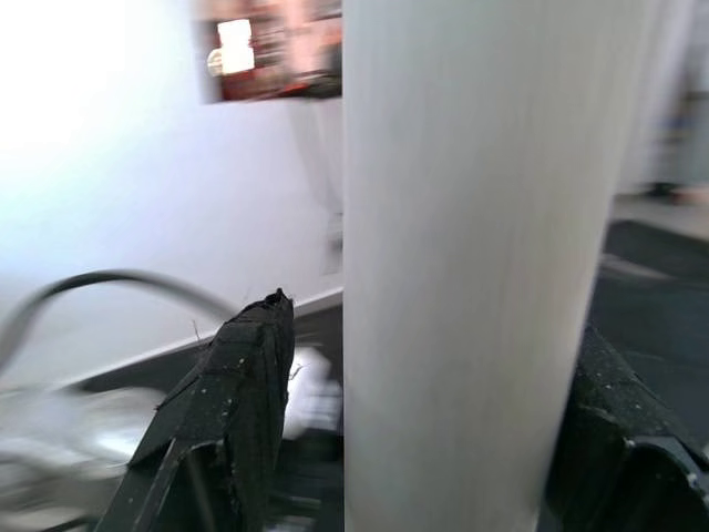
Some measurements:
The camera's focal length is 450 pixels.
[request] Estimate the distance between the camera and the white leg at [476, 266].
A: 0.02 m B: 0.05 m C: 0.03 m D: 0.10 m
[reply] B
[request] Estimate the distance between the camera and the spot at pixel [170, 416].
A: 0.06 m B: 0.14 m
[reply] A
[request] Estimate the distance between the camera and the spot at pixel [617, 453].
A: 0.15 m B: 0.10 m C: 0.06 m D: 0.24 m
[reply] C
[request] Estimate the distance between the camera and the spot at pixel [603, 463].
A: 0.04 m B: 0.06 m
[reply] B
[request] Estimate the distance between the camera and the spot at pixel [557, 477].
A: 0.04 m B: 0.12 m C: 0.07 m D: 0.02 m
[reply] C
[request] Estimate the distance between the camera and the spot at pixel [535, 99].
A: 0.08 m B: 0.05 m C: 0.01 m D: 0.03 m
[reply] B
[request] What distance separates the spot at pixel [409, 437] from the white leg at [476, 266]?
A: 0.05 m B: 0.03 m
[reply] B
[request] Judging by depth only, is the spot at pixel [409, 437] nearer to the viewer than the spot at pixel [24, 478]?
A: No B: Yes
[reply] B
